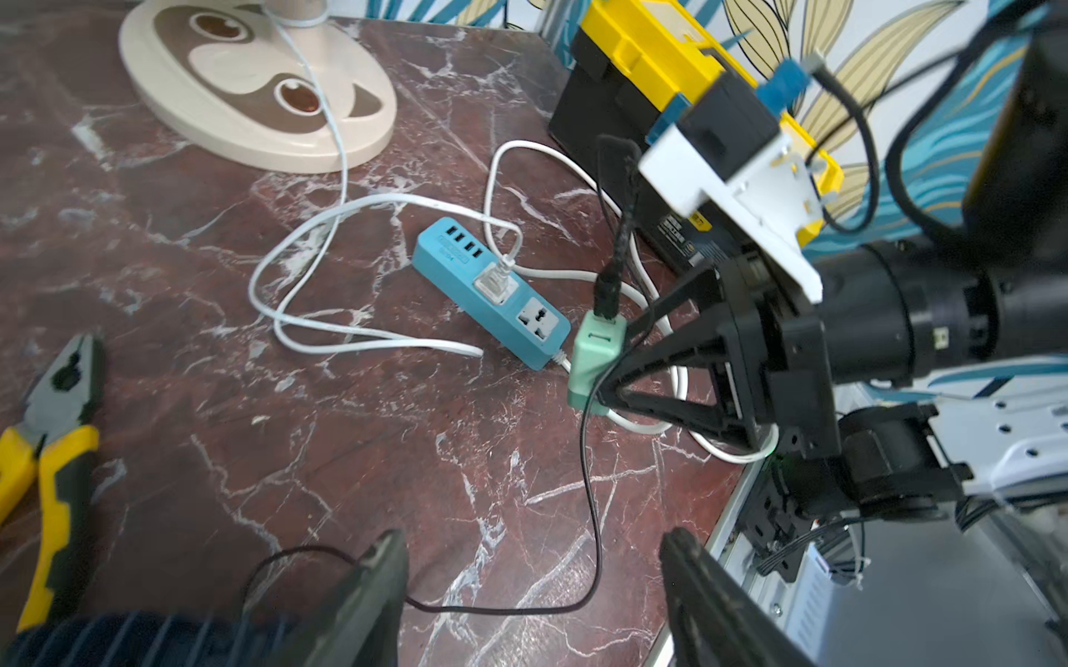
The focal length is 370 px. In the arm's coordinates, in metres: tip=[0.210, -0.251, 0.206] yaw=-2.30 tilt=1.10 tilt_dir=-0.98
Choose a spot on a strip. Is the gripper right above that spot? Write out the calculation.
Strip: pixel (492, 289)
Where the gripper would land: (402, 571)
Error right in the image ≈ 0.035 m
Error up in the image ≈ 0.204 m
Image right, in the arm's axes = (cos(yaw), sin(yaw)) = (cos(-2.30), sin(-2.30)) = (-0.666, -0.746)
Image up, in the arm's axes = (-sin(yaw), cos(yaw)) = (0.746, -0.666)
Move = error right * image right + error up * image up = 0.035 * (-0.666, -0.746) + 0.204 * (0.746, -0.666) = (0.129, -0.162) m
Goal = tip + move = (0.210, -0.251) + (0.129, -0.162) = (0.339, -0.413) m
Distance to move = sqrt(0.129^2 + (-0.162)^2) = 0.207 m
Lined up (within 0.02 m)? 0.207 >= 0.02, so no
